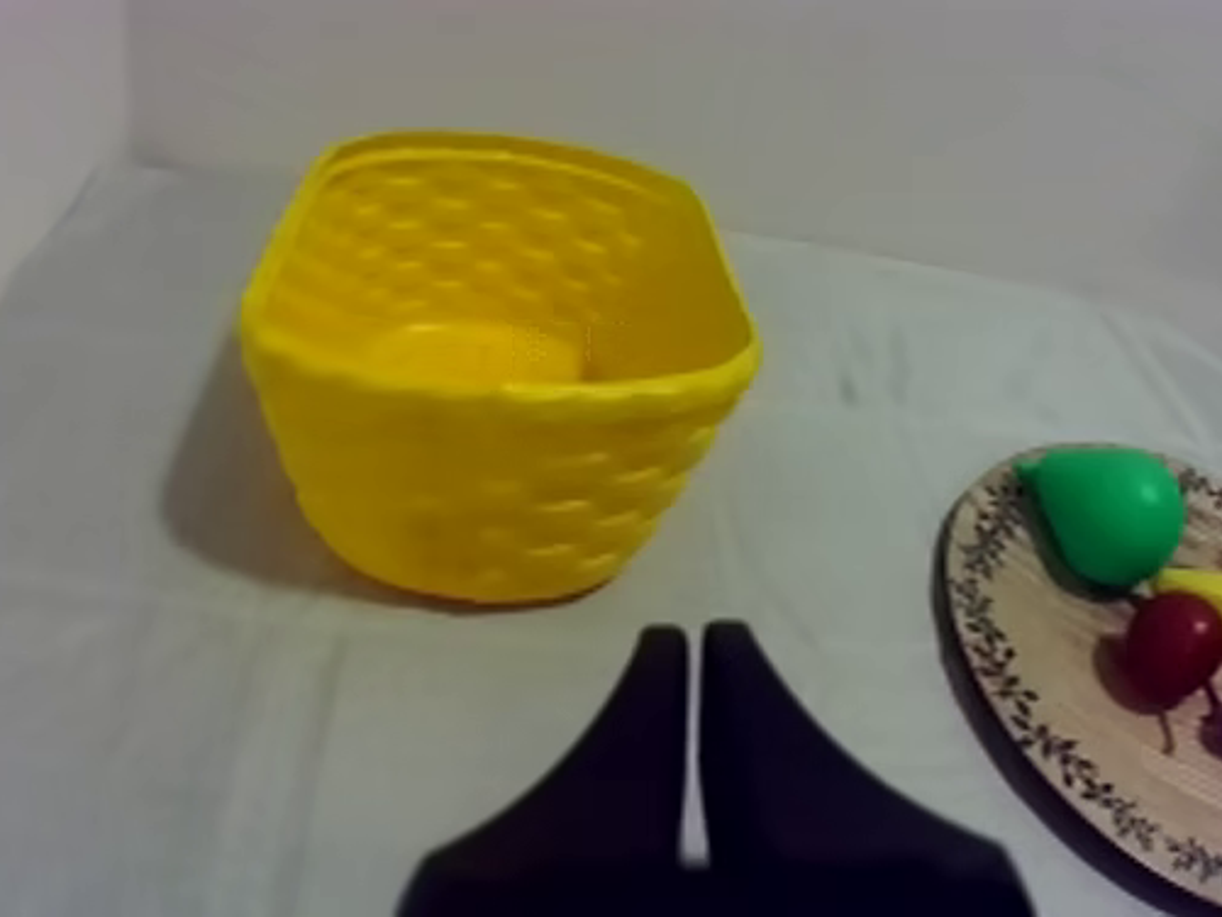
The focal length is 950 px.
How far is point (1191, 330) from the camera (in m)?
0.752
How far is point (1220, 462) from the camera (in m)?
0.579
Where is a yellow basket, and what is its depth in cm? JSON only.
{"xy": [503, 352], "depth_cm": 50.6}
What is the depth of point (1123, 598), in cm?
44.2
